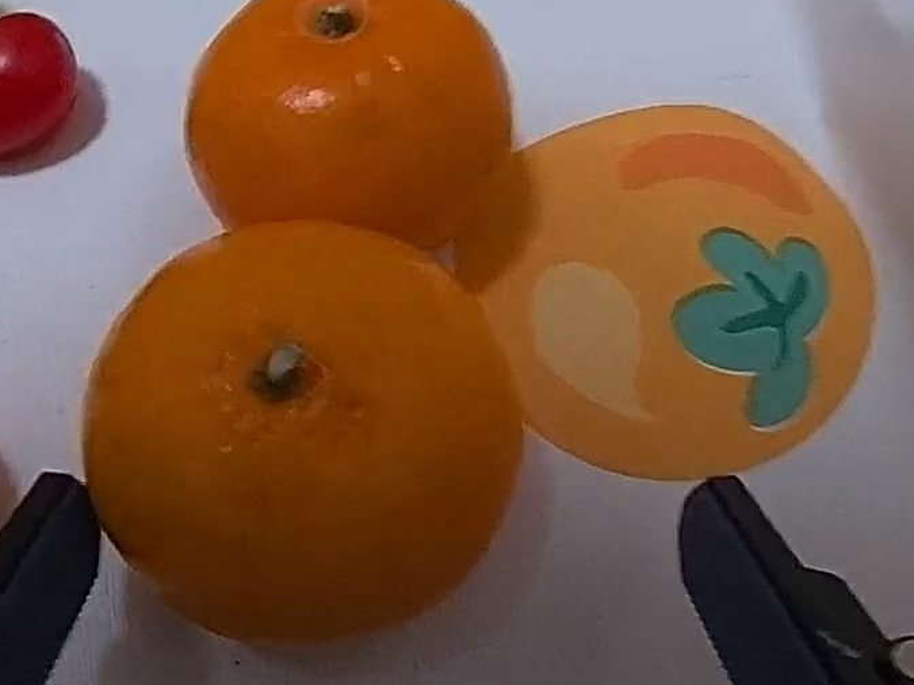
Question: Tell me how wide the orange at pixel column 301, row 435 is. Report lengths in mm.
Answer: 58 millimeters wide.

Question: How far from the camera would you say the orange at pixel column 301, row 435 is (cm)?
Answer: Its depth is about 9.3 centimeters.

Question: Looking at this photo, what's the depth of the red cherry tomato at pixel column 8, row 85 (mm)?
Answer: Depth: 162 millimeters.

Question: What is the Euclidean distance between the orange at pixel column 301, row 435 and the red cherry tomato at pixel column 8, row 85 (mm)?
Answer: That's roughly 114 millimeters.

